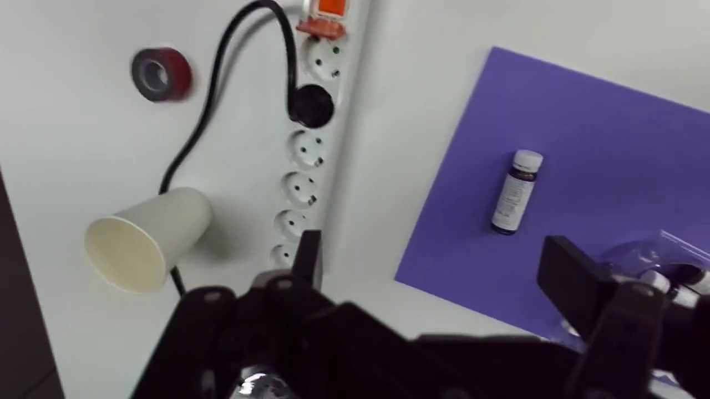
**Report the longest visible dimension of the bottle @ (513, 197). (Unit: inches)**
About 3.1 inches.

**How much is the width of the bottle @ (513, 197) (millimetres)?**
About 25 millimetres.

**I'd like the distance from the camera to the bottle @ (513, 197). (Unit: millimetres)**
About 363 millimetres.

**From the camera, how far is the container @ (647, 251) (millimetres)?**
About 380 millimetres.

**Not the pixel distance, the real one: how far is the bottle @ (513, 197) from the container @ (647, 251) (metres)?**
About 0.141 metres.

